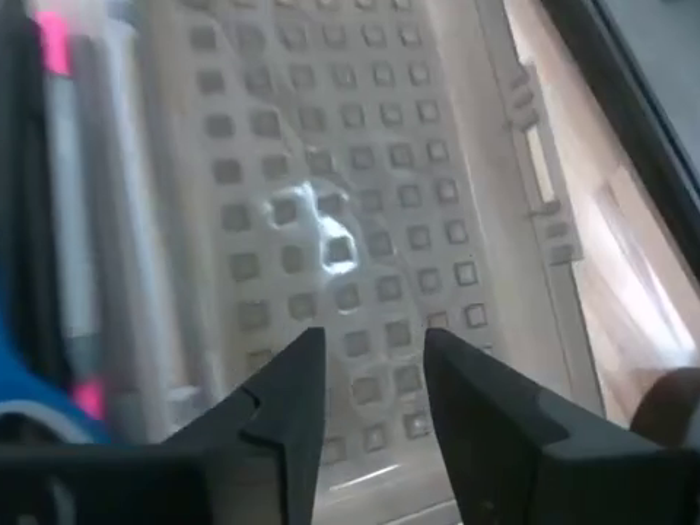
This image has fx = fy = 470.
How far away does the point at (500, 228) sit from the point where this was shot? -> It's about 21.2 cm away.
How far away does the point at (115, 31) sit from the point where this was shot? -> It's about 12.5 cm away.
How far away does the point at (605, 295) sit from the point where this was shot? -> It's about 25.9 cm away.
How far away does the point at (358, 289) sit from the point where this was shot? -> It's about 18.3 cm away.
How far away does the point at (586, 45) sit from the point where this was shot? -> It's about 28.2 cm away.
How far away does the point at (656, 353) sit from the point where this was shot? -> It's about 26.9 cm away.
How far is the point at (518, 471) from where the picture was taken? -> Maybe 6.4 cm.
